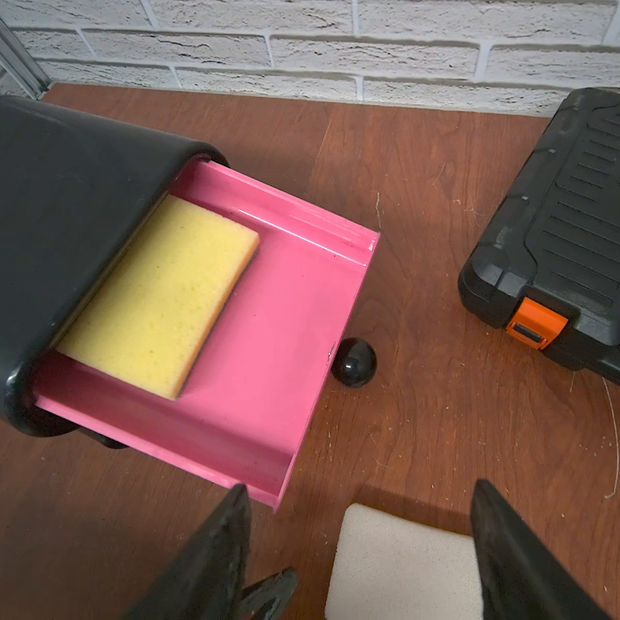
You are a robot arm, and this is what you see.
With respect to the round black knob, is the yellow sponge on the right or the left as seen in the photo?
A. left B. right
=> A.
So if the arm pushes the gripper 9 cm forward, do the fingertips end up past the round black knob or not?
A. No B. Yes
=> A.
